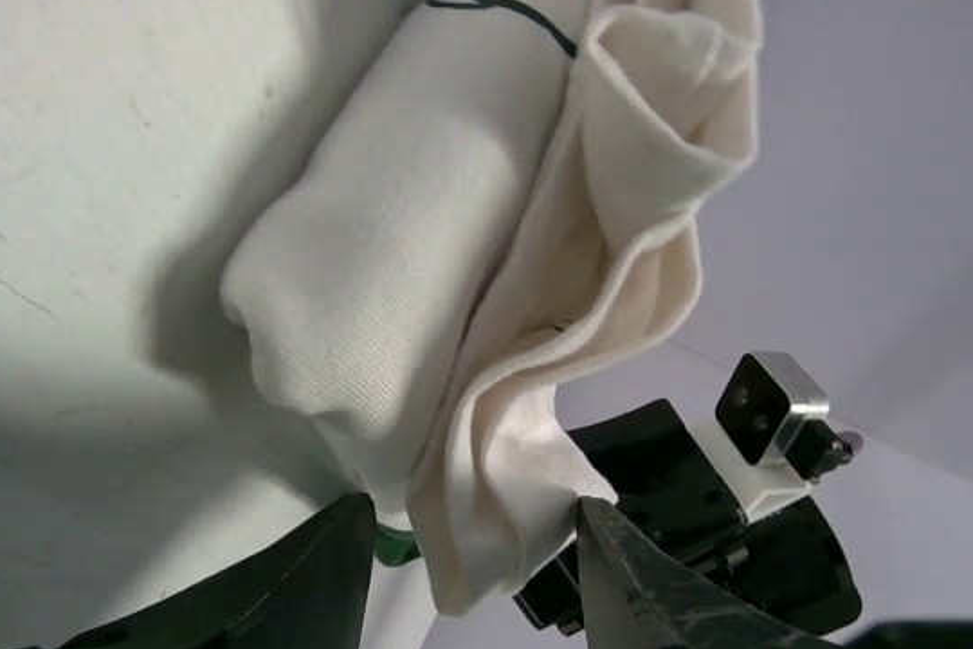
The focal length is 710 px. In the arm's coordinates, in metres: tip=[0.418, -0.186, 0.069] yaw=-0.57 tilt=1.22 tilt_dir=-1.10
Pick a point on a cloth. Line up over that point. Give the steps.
Cloth: at (449, 271)
Spot straight below the gripper: (472, 511)
Offset right in the picture ≈ 0.033 m, after correcting for the viewing angle (in raw pixels, the point is left of the landing spot)
Offset up in the picture ≈ 0.040 m
Picture right, in the arm's axes = (cos(yaw), sin(yaw)) = (cos(-0.57), sin(-0.57)) = (0.842, -0.540)
Picture up, in the arm's axes = (-sin(yaw), cos(yaw)) = (0.540, 0.842)
Move = offset right · picture right + offset up · picture up = 0.033 · (0.842, -0.540) + 0.040 · (0.540, 0.842) = (0.049, 0.016) m
Goal = tip + move = (0.418, -0.186) + (0.049, 0.016) = (0.467, -0.170) m
Distance to move = √(0.049² + 0.016²) = 0.052 m
Already lined up (within 0.02 m)? 0.052 ≥ 0.02, so no
